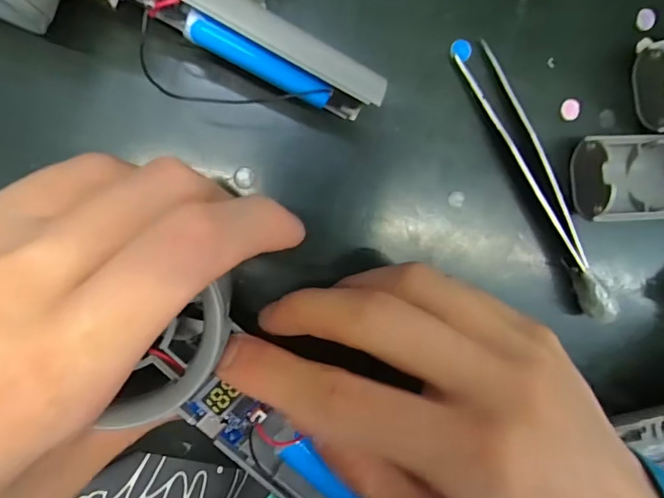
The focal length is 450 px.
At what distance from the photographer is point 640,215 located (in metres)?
0.181

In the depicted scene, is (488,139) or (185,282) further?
(488,139)

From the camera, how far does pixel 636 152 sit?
7.37 inches

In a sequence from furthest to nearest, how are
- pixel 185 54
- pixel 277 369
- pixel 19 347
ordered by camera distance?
pixel 185 54 → pixel 277 369 → pixel 19 347

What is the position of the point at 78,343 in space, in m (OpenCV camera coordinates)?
(-0.052, 0.019, 0.093)

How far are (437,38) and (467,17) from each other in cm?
1.4

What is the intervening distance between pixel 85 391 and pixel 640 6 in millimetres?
240

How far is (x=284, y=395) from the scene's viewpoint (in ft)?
0.419

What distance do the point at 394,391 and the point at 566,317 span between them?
12.0 cm

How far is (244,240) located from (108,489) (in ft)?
0.815

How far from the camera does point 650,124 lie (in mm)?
184

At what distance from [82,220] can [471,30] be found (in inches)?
6.21

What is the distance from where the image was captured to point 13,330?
91mm

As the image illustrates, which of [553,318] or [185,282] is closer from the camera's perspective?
[185,282]

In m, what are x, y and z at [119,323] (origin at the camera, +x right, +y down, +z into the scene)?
(-0.044, 0.015, 0.093)

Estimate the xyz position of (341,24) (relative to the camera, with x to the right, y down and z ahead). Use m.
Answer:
(0.004, -0.086, 0.174)

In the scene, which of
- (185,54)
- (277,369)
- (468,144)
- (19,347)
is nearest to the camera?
(19,347)

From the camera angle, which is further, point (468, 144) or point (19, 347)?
point (468, 144)

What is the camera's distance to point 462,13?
0.179 meters

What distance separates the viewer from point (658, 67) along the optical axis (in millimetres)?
175

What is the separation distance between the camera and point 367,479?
137 mm

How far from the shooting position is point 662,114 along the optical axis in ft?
0.584

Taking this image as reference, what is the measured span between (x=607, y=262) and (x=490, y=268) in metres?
0.055
